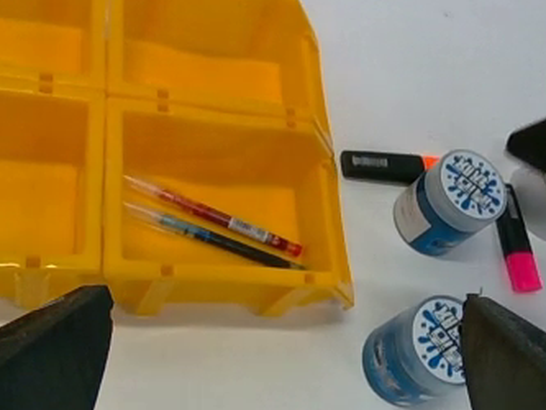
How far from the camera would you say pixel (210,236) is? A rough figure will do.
46 cm.
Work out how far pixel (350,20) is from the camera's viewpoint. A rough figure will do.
62 cm.
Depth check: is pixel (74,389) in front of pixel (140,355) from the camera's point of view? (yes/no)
Yes.
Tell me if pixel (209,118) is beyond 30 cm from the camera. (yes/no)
Yes.
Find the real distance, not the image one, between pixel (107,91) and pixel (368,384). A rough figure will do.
27 cm.
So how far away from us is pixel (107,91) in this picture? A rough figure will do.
41 cm.
